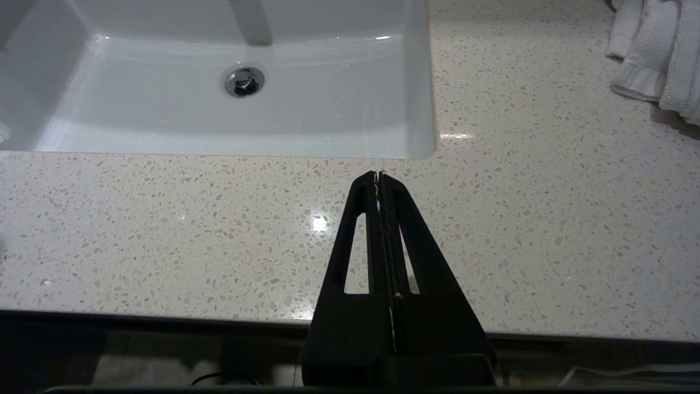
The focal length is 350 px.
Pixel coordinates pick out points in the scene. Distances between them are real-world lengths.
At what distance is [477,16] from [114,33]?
499 mm

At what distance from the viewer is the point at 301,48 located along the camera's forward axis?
49.8cm

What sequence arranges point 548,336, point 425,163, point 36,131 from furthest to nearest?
point 36,131 > point 425,163 > point 548,336

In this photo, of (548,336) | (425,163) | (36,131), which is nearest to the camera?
(548,336)

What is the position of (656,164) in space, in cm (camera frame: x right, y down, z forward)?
(19.6, -2.1, 22.4)

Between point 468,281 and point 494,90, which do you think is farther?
point 494,90

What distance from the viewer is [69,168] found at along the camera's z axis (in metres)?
0.27

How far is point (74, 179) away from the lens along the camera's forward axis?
0.853 feet

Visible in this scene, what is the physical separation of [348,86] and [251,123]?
0.13 metres

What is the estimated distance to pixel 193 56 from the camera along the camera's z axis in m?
0.51

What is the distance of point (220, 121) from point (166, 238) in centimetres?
26.9

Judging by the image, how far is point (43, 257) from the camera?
0.728ft

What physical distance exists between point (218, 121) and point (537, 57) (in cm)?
36.7

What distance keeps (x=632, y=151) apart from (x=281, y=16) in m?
0.43

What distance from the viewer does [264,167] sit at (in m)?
0.25

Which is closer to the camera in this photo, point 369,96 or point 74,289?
point 74,289

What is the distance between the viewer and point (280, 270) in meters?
0.20

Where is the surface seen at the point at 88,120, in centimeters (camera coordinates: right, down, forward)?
(-34.6, -10.2, 45.9)

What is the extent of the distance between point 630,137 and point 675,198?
0.160 feet

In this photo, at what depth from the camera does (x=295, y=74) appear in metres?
0.48

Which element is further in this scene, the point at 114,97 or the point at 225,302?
the point at 114,97

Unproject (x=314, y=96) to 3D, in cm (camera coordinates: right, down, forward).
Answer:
(-4.9, -13.3, 46.2)

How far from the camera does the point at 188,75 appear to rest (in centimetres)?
49.8
